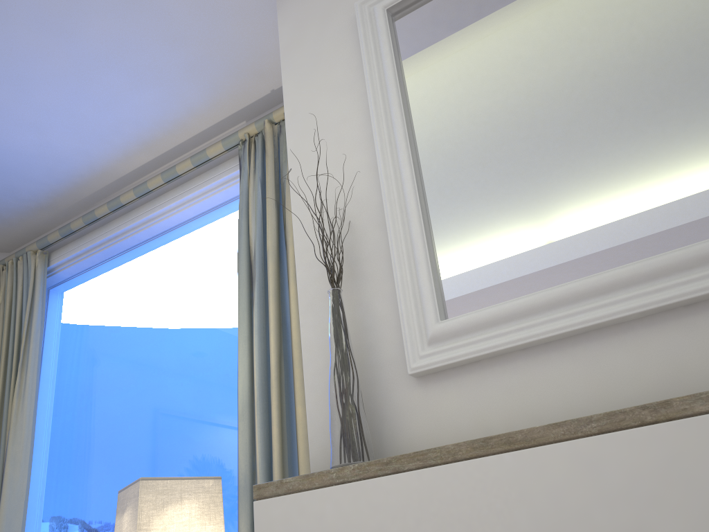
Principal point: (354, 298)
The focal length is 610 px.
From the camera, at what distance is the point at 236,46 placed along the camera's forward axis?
192cm

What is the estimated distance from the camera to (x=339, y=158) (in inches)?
54.9

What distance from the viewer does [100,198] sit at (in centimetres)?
256

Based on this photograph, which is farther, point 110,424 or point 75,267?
point 75,267

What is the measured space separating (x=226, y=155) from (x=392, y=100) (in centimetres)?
108

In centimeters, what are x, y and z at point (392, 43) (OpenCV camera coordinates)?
(8, -57, 137)

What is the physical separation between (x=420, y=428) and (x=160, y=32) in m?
1.45

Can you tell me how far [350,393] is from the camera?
1.10 m

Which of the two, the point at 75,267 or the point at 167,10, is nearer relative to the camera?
the point at 167,10

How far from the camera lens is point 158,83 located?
2.02 metres

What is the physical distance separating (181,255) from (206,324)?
0.34m

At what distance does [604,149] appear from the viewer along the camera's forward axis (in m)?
1.06

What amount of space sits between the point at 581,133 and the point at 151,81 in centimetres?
147

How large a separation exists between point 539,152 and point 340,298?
0.46m

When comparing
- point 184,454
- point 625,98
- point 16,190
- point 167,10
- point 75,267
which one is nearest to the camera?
point 625,98

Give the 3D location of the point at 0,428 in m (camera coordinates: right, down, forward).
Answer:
(-1.39, 0.51, 2.41)

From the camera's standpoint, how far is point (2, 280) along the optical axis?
8.77ft

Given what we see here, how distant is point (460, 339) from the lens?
1.08 m

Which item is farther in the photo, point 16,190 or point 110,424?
point 16,190

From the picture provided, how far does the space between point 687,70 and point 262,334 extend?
1.21 metres

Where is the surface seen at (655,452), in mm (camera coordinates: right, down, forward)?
(392, 200, 799)

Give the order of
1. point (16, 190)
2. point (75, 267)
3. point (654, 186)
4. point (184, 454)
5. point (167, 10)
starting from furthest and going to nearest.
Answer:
point (75, 267), point (16, 190), point (184, 454), point (167, 10), point (654, 186)

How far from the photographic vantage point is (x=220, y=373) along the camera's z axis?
2035mm
